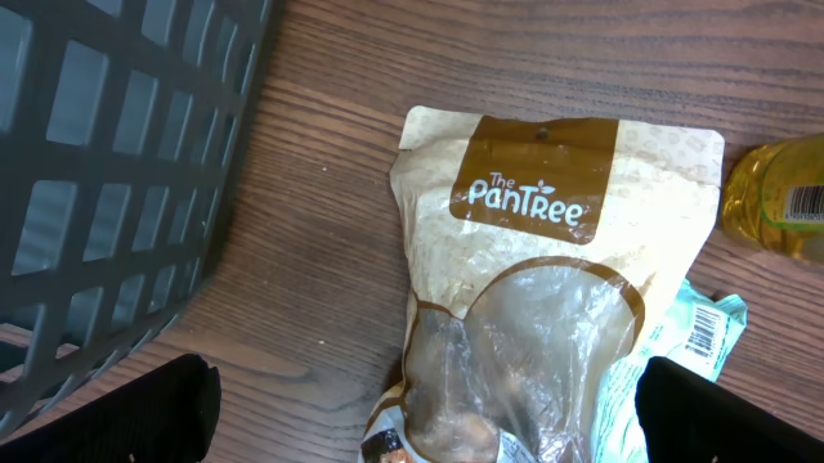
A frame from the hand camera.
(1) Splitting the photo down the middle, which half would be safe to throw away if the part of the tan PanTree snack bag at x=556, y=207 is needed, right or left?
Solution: left
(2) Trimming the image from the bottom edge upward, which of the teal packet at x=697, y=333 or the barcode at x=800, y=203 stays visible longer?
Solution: the barcode
